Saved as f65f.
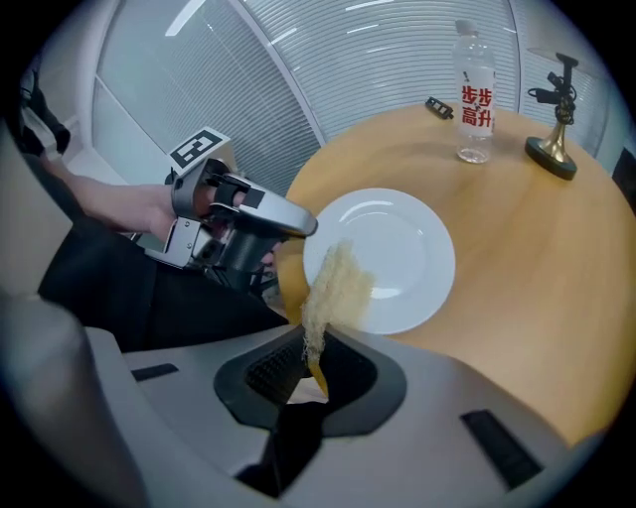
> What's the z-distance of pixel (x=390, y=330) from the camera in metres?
0.123
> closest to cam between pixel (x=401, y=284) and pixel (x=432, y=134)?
pixel (x=401, y=284)
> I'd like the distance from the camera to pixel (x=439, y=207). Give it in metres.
0.160
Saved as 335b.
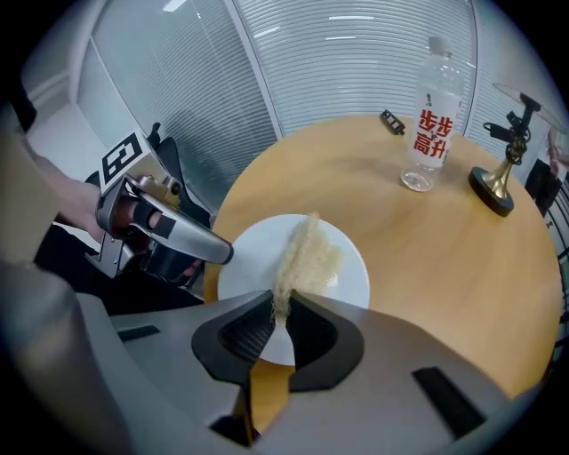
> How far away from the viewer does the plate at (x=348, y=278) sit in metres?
0.127
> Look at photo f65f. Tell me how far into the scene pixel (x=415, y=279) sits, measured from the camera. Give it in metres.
0.128
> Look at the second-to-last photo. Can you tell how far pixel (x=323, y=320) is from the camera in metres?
0.101
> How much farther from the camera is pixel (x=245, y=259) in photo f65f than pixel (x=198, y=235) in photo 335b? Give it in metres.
0.053
